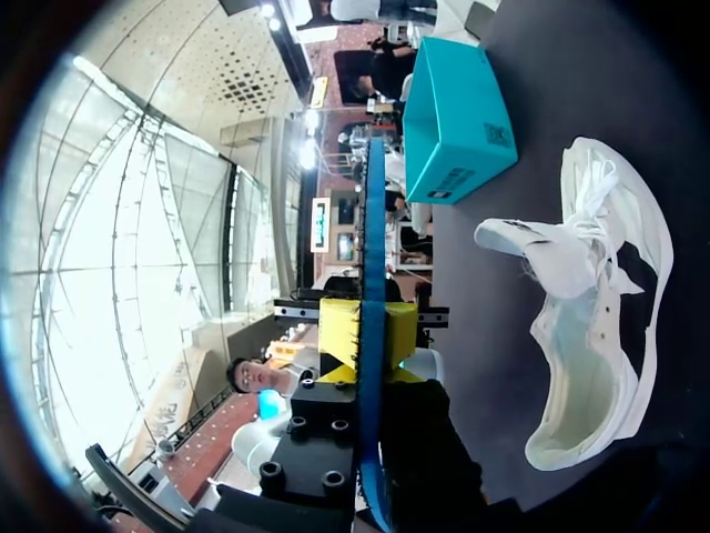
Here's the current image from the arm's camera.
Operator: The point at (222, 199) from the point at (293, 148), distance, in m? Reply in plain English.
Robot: As the crow flies, the point at (222, 199) to the point at (293, 148) is 2.419 m.
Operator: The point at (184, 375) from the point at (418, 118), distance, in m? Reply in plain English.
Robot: As the crow flies, the point at (184, 375) to the point at (418, 118) is 5.471 m.
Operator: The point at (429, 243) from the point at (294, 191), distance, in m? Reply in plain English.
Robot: As the crow flies, the point at (429, 243) to the point at (294, 191) is 5.106 m.
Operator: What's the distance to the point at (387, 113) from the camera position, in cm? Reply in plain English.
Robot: In camera coordinates, the point at (387, 113) has a depth of 414.4 cm.
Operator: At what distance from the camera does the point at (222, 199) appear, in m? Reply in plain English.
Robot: Measured from the camera, the point at (222, 199) is 4.936 m away.
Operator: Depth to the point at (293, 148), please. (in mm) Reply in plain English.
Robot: Measured from the camera, the point at (293, 148) is 5664 mm away.
